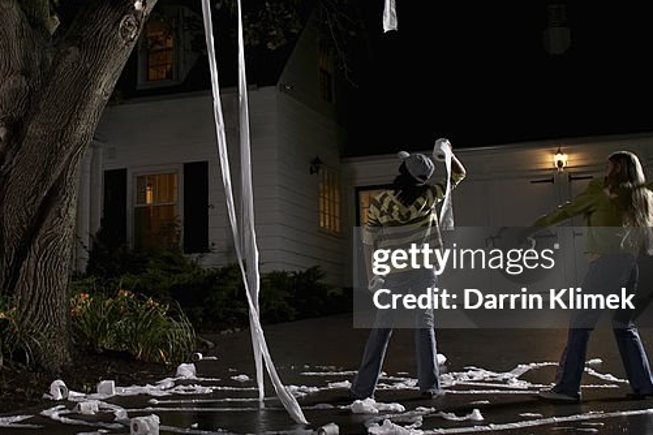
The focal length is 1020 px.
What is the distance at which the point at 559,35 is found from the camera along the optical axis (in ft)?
69.5

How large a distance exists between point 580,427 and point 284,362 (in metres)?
4.34

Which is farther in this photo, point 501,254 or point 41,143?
point 501,254

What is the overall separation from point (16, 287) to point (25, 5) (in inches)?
106

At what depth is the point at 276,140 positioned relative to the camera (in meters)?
18.4

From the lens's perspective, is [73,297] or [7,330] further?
[73,297]

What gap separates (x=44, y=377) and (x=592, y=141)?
13686 millimetres

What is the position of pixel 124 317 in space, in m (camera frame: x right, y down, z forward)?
(-2.00, 0.99, 10.12)

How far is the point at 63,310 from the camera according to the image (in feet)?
29.0

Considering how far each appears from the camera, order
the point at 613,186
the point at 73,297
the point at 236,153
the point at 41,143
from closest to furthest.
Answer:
the point at 613,186 < the point at 41,143 < the point at 73,297 < the point at 236,153

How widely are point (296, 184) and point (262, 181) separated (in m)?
1.03

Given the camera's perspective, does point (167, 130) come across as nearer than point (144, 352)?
No

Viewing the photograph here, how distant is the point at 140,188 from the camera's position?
1936cm

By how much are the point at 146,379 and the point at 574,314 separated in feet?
12.4

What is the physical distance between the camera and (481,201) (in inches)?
802

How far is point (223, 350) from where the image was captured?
1130 centimetres

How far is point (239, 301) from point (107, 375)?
18.1ft

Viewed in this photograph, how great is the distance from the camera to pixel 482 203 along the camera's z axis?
2037 centimetres

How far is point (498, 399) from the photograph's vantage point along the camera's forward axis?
7229 mm

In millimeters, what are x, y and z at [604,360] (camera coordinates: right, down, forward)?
(2451, 1254, 9572)

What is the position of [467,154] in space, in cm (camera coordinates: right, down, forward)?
(272, -125, 2030)

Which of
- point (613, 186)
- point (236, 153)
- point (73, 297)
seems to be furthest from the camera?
point (236, 153)

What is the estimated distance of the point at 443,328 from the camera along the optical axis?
1302 cm
